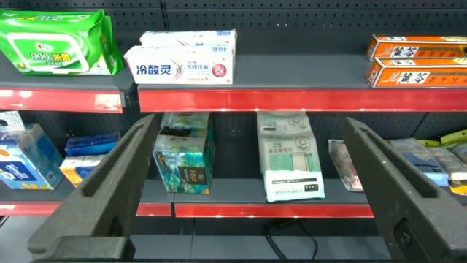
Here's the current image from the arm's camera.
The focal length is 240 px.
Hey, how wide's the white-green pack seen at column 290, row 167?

6.8 inches

